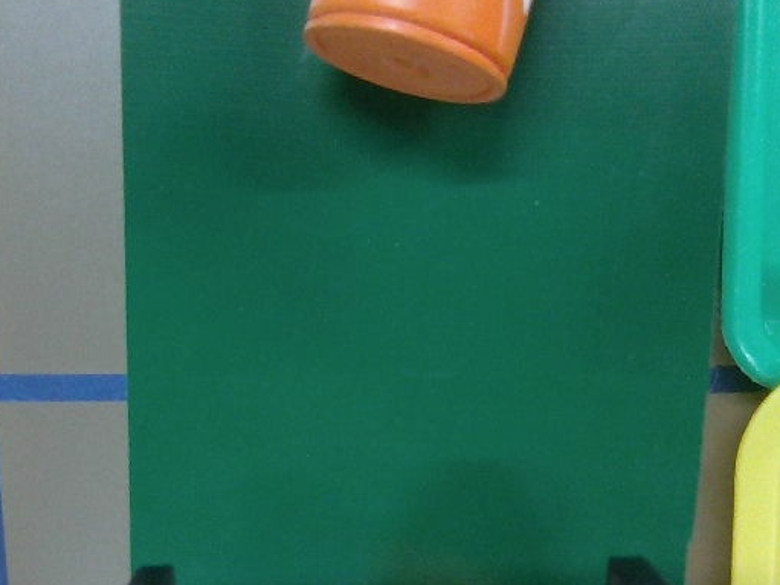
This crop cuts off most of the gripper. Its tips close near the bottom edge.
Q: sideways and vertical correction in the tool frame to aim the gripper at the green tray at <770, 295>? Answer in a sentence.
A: In the end effector's frame, pointing the fingers straight at the green tray at <770, 295> calls for a shift of 13.9 centimeters right and 6.0 centimeters up.
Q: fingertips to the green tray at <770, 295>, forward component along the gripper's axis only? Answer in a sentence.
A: Ignoring sideways offset, the green tray at <770, 295> is ahead of the fingertips along the gripper's axis by 9.0 centimeters.
